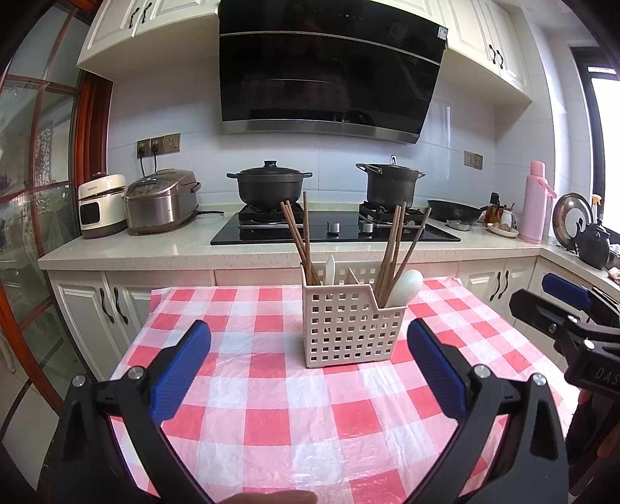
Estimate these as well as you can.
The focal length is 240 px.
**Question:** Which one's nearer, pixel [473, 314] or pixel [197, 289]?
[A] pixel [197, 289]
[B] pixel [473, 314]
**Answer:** [B] pixel [473, 314]

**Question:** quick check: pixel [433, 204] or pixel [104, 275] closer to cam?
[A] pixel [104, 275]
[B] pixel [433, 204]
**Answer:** [A] pixel [104, 275]

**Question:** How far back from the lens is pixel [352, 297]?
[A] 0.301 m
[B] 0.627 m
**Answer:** [A] 0.301 m

